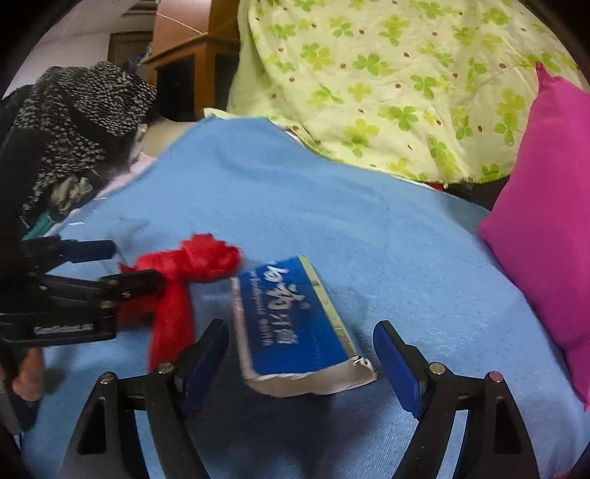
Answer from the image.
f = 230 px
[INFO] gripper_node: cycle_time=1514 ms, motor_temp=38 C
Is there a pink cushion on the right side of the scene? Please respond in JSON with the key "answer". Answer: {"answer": "yes"}
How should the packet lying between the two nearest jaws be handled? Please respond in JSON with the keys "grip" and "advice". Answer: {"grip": "gentle", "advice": "Close the jaws evenly on opposite sides and avoid crushing or tearing the wrapper."}
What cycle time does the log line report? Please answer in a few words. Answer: 1514 ms
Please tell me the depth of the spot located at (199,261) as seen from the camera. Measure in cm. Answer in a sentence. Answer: The distance from the camera to the spot located at (199,261) is 16.8cm.
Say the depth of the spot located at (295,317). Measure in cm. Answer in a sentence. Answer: From the lens, the spot located at (295,317) is about 11.7cm away.
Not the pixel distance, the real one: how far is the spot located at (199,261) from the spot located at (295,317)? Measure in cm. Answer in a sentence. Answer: The vector from the spot located at (199,261) to the spot located at (295,317) has a length of 9.7cm.
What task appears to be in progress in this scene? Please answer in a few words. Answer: Handling small items on a bed
